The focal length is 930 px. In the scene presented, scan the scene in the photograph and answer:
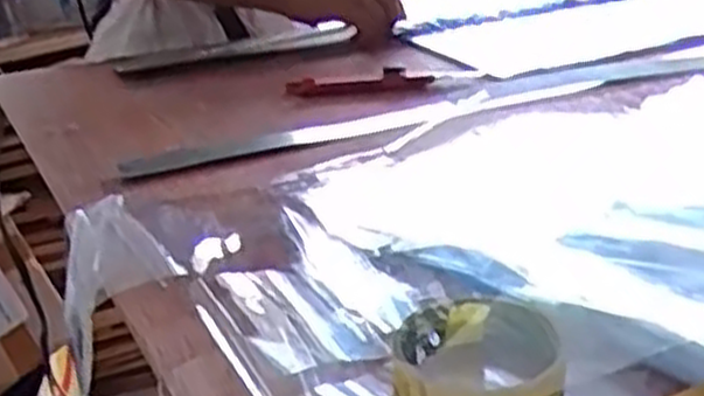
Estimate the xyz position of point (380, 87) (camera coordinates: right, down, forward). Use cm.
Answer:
(2.5, -10.0, 83.4)

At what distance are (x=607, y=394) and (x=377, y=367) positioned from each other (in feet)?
0.37

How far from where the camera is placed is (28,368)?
4.386 ft

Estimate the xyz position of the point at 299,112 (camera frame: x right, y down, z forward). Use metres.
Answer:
(-0.046, -0.075, 0.823)

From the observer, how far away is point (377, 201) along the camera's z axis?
68.7 centimetres

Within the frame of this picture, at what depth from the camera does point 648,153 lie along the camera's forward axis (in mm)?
715

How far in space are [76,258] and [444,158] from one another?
0.900 ft

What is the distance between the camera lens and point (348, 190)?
0.68 metres

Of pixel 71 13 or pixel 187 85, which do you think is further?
pixel 71 13

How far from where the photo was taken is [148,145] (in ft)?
2.55

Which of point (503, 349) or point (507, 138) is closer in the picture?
point (503, 349)

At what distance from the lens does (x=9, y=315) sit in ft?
4.28

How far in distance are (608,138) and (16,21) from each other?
3.252 feet

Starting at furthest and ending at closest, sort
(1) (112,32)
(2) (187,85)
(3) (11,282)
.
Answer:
(3) (11,282), (1) (112,32), (2) (187,85)

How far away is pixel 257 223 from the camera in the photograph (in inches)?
24.73

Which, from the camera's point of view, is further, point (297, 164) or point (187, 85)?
point (187, 85)

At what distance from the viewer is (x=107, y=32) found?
1034 mm

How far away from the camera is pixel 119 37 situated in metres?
1.03

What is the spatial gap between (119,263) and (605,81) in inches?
18.95

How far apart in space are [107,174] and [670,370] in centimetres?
43.2

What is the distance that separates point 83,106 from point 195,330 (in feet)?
1.18

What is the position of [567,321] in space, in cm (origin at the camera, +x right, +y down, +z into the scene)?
(11.0, 6.3, 46.5)

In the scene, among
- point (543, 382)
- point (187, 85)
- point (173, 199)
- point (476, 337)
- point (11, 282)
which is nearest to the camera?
point (543, 382)
